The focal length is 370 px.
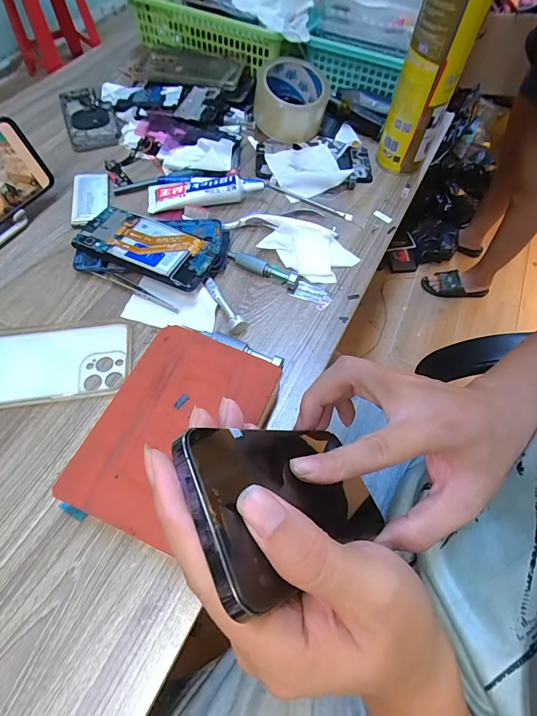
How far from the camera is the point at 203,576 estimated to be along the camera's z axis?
0.139 meters

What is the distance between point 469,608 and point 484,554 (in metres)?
0.041

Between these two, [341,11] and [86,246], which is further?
[341,11]

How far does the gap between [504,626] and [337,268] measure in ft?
1.125

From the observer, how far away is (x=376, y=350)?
124.9 centimetres

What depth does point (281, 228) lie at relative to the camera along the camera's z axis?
17.15 inches

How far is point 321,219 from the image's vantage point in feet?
1.493

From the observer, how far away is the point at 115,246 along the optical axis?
399 millimetres

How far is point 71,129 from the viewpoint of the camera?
53.1cm

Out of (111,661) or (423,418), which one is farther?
(111,661)

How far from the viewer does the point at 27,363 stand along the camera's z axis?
34.8 centimetres

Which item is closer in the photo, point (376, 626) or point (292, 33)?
point (376, 626)

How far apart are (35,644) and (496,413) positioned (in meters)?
0.349

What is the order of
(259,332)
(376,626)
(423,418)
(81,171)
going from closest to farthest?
(376,626) < (423,418) < (259,332) < (81,171)

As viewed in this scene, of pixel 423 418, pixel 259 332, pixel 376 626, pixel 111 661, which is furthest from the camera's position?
pixel 259 332

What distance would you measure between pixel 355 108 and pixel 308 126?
75 mm

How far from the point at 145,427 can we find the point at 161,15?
67.6 centimetres

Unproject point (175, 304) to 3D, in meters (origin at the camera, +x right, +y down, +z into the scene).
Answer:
(-0.098, -0.056, 0.392)

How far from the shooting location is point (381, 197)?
19.00 inches

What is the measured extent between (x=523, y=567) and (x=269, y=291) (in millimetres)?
320

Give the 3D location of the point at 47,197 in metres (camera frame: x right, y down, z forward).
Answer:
(-0.271, -0.198, 0.458)

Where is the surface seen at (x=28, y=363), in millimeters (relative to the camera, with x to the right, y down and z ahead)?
(-224, 5, 348)

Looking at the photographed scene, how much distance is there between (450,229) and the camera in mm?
1398
